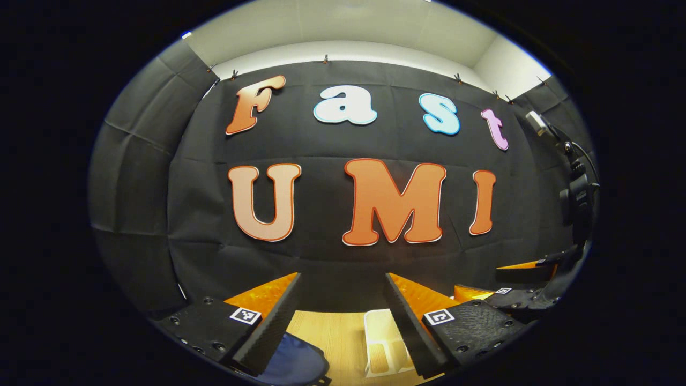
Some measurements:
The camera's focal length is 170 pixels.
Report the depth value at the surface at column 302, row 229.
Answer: 0.575 m
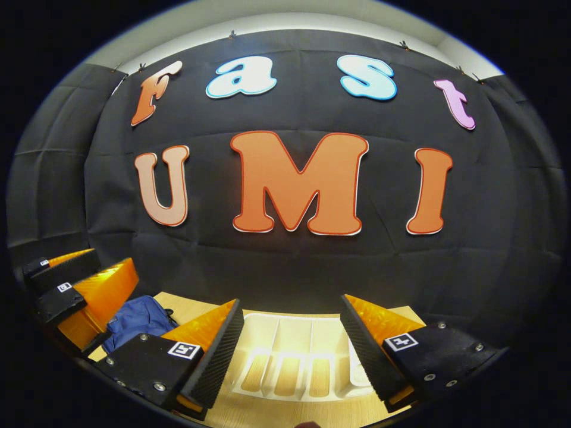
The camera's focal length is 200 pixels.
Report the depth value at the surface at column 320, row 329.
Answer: 0.366 m
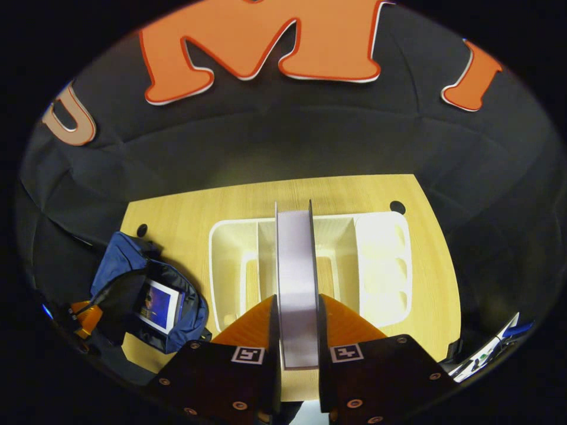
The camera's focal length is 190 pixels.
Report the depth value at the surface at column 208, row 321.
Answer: 0.375 m
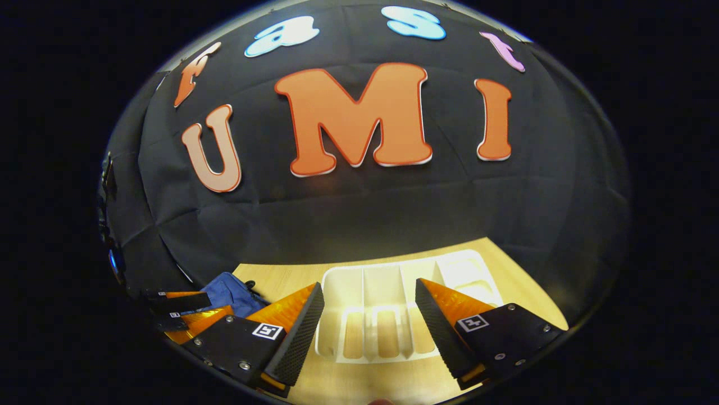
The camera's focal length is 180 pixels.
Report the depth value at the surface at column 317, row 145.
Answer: 0.387 m
